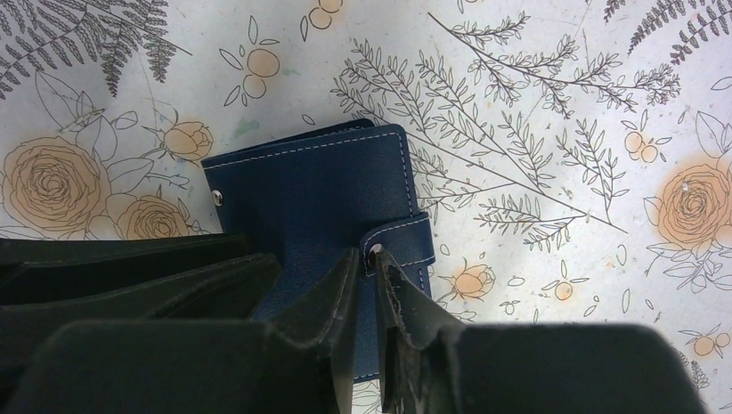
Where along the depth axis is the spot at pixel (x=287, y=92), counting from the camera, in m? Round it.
Close to 0.16 metres.
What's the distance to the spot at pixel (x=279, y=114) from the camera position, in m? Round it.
0.16 metres.
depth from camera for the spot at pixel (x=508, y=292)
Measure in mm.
The camera is 184 millimetres from the spot at pixel (x=508, y=292).
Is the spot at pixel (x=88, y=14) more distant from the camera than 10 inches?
No
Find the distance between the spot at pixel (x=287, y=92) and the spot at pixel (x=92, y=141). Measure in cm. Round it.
I'd say 8 centimetres.
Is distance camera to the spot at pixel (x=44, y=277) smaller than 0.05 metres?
No
